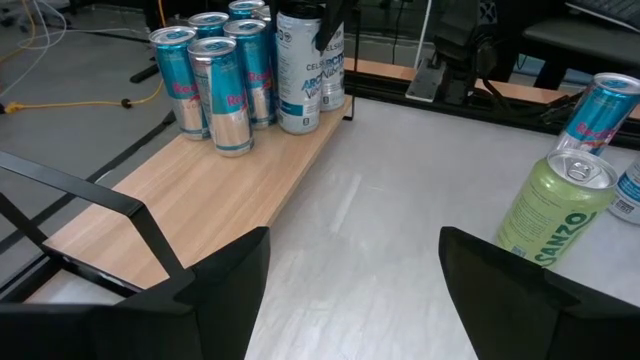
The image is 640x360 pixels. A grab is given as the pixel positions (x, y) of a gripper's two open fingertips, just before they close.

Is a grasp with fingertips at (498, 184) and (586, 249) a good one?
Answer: No

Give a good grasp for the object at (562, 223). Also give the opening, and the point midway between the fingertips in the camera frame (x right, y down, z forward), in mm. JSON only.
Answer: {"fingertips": [[516, 172], [616, 220]], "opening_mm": 85, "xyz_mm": [220, 10, 295]}

